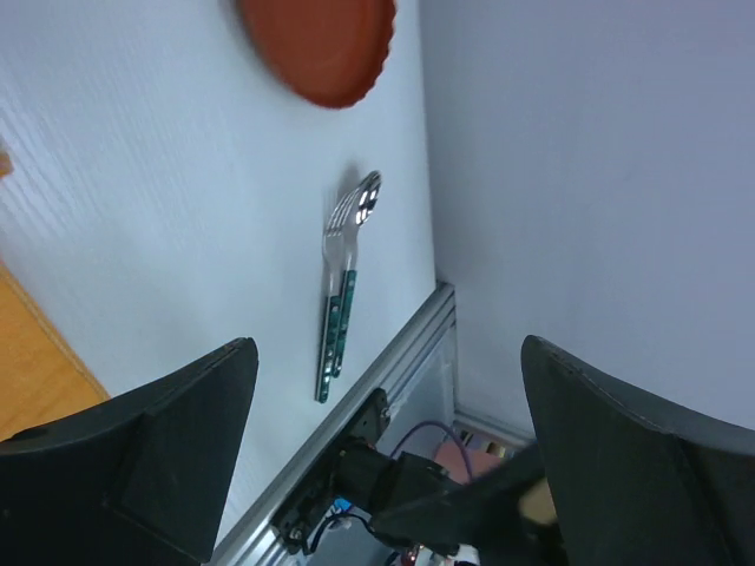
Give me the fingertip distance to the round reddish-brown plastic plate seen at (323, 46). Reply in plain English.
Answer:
Right now, the round reddish-brown plastic plate is 28.4 centimetres from the gripper tips.
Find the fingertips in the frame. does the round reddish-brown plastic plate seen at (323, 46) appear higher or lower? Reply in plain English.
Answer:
In the frame, the round reddish-brown plastic plate seen at (323, 46) appears higher than the fingertips.
